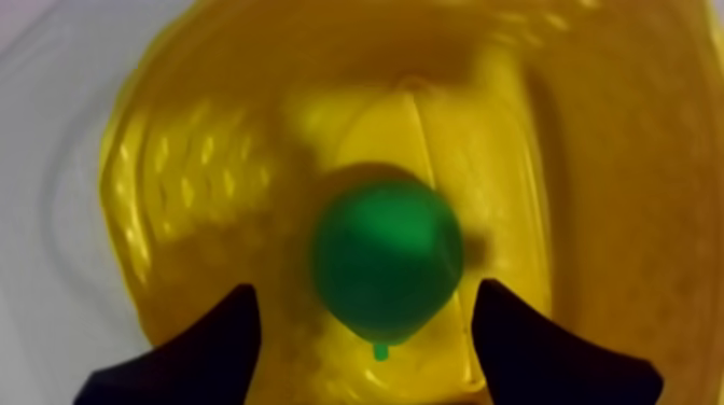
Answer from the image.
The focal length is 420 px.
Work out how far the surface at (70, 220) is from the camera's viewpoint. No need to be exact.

about 28 centimetres

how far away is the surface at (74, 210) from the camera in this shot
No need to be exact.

about 28 centimetres

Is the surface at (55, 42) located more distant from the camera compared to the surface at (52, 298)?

nope

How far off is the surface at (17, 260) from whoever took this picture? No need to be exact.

about 31 centimetres

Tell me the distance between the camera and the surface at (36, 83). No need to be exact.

about 27 centimetres

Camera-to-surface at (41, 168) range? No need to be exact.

about 28 centimetres

